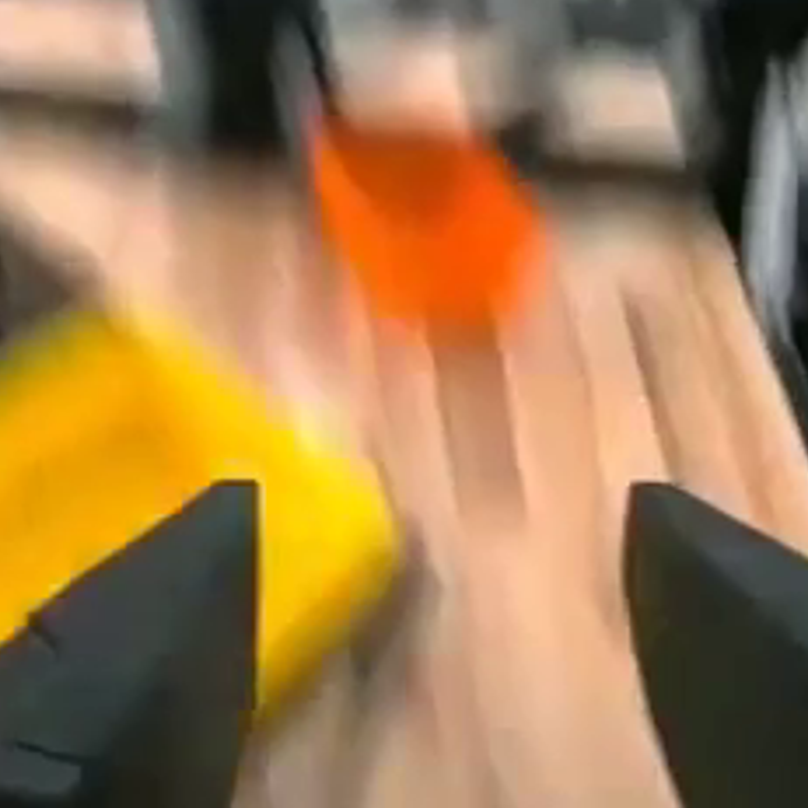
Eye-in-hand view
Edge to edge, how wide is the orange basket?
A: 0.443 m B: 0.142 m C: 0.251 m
B
